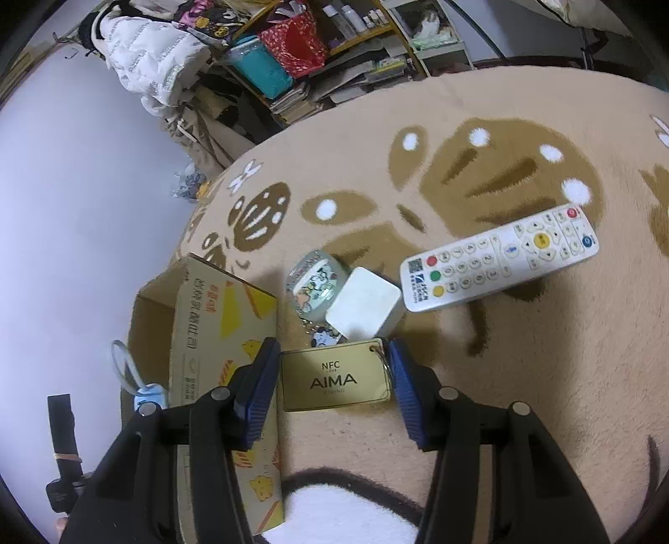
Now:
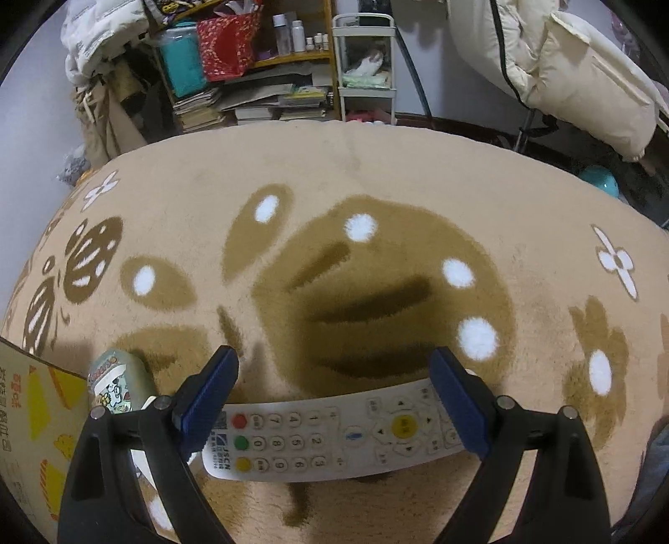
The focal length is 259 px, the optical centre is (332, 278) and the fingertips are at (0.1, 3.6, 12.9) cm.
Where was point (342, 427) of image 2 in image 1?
[502, 246]
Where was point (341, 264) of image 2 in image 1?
[475, 160]
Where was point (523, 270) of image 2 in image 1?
[594, 143]
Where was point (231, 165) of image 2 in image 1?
[367, 124]
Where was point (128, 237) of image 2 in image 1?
[297, 189]
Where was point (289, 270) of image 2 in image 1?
[441, 171]
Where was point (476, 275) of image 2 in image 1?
[563, 153]
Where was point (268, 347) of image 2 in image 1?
[440, 219]
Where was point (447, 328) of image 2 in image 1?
[554, 187]
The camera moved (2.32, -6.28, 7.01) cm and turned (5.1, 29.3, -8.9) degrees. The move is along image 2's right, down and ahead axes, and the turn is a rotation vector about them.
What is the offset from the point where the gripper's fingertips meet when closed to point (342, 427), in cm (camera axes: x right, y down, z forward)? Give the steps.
In image 1: (502, 246)
Lens distortion: too large to triangulate
Depth by eye ≈ 10.3 cm
Right of the camera ≈ 0.4 cm
Down from the camera ≈ 6.8 cm
Offset = (right, down, depth) - fingertips = (0.4, 6.8, 10.3) - (0.1, 3.6, 12.9) = (0.3, 3.2, -2.6) cm
Between the fingers? no
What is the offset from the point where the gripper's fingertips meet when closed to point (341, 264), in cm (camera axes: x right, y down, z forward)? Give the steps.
In image 1: (475, 160)
Lens distortion: too large to triangulate
Depth by eye ≈ 16.1 cm
Right of the camera = (x - centre x) × depth / focal length = (341 - 332) × 16.1 / 259 = 0.6 cm
Down from the camera = (y - centre y) × depth / focal length = (264 - 278) × 16.1 / 259 = -0.9 cm
Offset = (right, down, depth) - fingertips = (0.6, -0.9, 16.1) - (0.1, 3.6, 12.9) = (0.5, -4.5, 3.2) cm
Between the fingers? no
